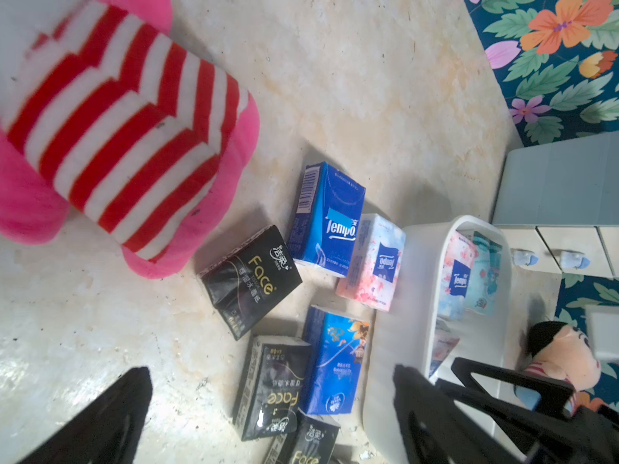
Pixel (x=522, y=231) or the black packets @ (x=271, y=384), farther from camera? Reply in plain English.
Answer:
Pixel (x=522, y=231).
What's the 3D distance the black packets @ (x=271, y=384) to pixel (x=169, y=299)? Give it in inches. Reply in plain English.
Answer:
3.5 inches
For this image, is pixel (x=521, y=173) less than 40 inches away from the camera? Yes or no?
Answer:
yes
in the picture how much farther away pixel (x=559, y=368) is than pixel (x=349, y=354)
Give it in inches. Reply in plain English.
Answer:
It's 12.4 inches farther away.
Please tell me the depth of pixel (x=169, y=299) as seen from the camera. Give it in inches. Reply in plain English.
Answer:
Pixel (x=169, y=299) sits about 6.2 inches away.
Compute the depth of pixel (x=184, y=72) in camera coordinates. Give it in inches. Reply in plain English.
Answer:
Approximately 3.8 inches.
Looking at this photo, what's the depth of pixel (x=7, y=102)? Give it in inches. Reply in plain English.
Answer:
It's 2.8 inches away.
